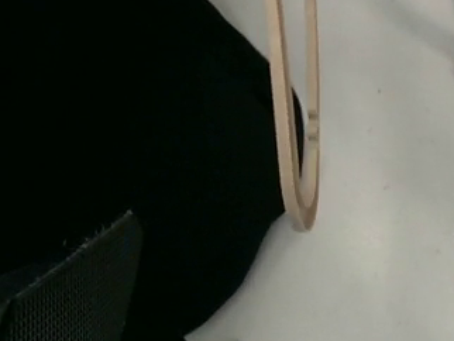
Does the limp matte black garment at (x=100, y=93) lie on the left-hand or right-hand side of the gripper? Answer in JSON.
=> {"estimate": "left"}
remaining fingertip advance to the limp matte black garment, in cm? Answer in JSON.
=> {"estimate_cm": 23.5}
